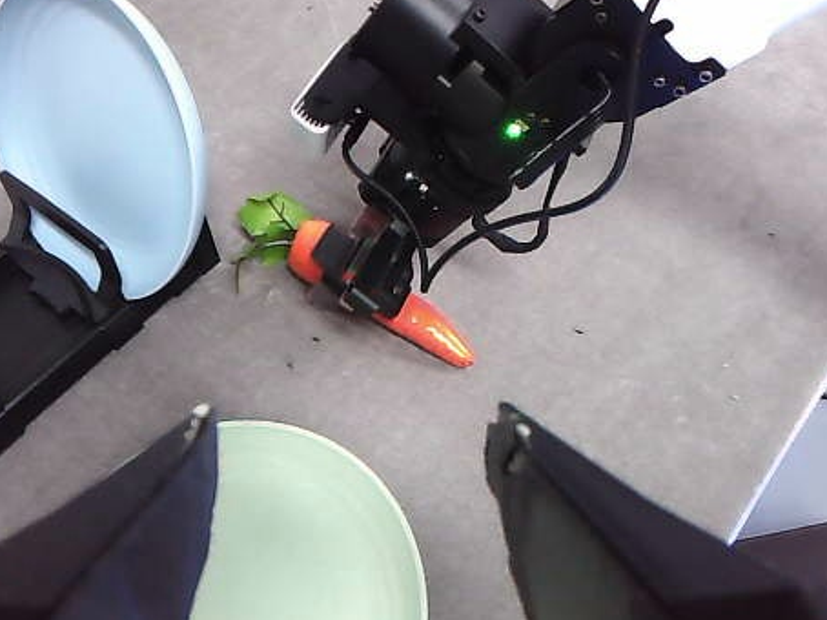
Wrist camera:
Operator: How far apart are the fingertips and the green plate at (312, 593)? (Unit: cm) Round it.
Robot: 32
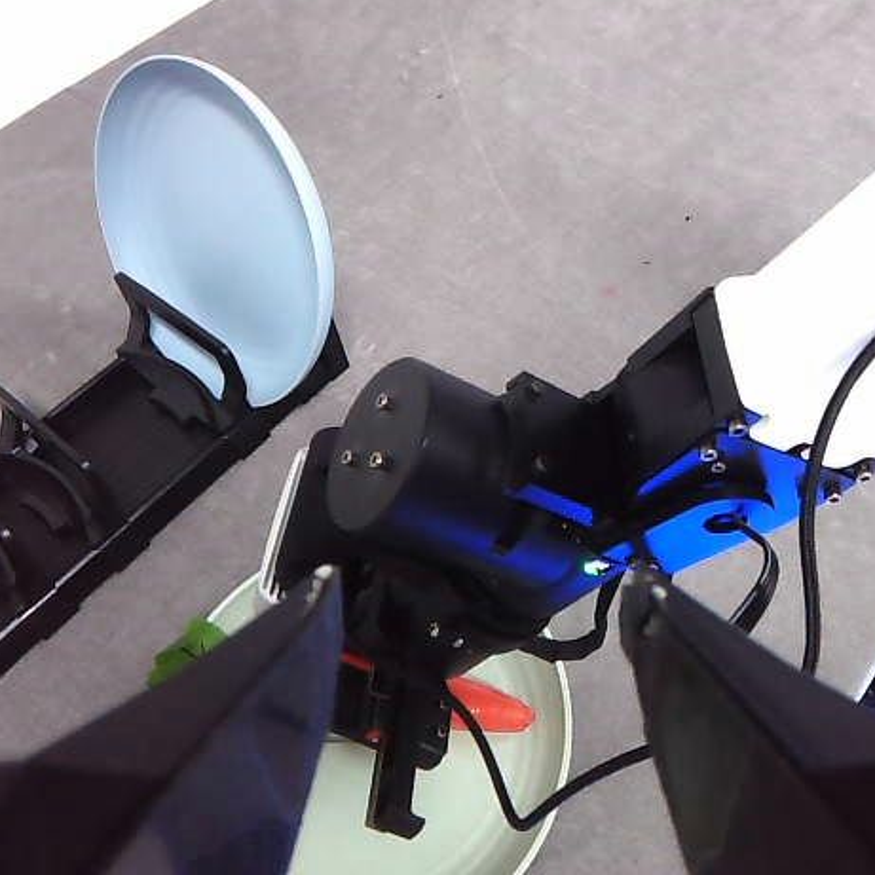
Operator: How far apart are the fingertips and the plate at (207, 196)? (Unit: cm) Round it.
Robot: 44
